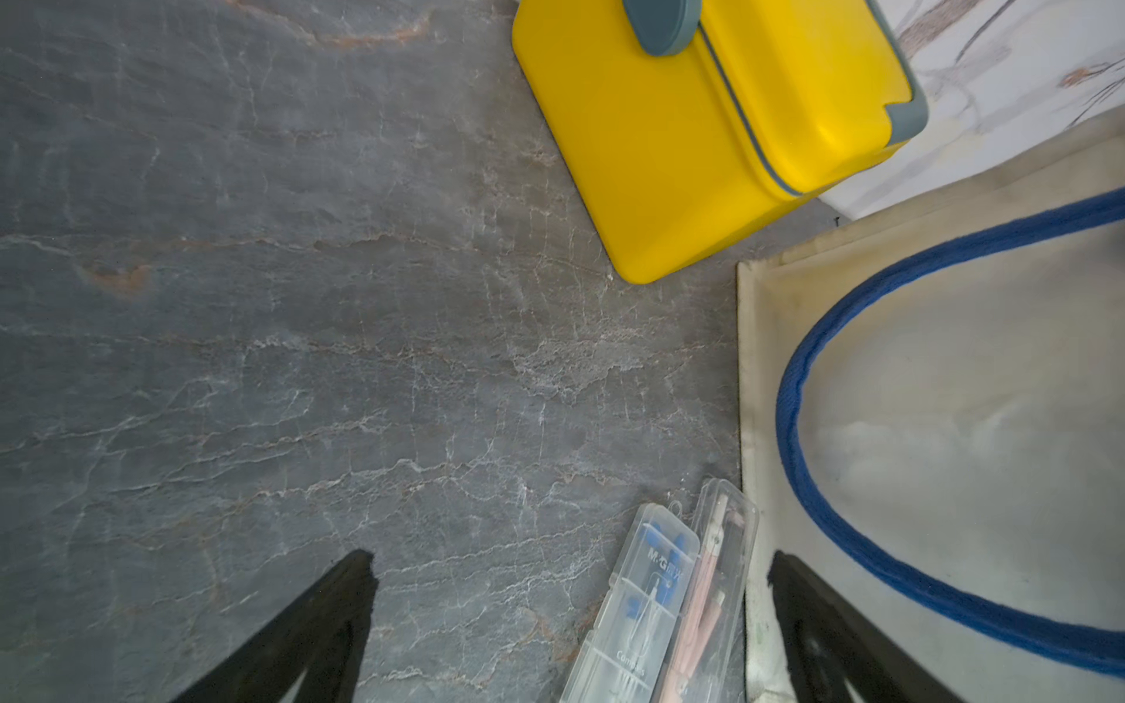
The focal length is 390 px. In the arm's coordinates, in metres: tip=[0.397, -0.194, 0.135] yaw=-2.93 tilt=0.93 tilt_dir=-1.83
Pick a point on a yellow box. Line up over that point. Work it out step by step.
Yellow box: pixel (701, 137)
Spot straight below the gripper: (445, 530)
Gap right in the picture ≈ 0.079 m
Gap up in the picture ≈ 0.171 m
Picture right, in the arm's axes = (cos(yaw), sin(yaw)) = (cos(-2.93), sin(-2.93)) = (-0.978, -0.210)
Picture up, in the arm's axes = (-sin(yaw), cos(yaw)) = (0.210, -0.978)
Move = gap right × picture right + gap up × picture up = 0.079 × (-0.978, -0.210) + 0.171 × (0.210, -0.978) = (-0.041, -0.184) m
New position = tip + move = (0.397, -0.194) + (-0.041, -0.184) = (0.356, -0.378) m
Distance to move = √((-0.041)² + (-0.184)²) = 0.189 m
Already lined up (within 0.02 m)? 0.189 ≥ 0.02, so no
